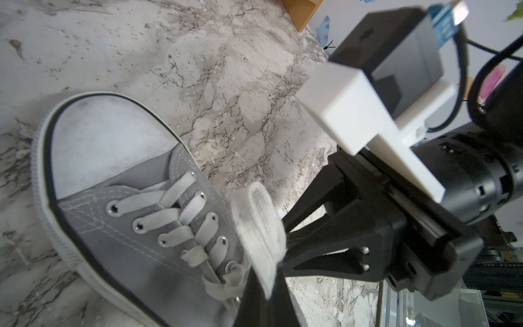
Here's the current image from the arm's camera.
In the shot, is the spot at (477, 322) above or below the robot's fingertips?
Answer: below
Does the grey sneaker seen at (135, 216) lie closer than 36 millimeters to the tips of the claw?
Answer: no
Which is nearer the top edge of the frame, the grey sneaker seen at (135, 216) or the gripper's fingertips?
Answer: the grey sneaker seen at (135, 216)
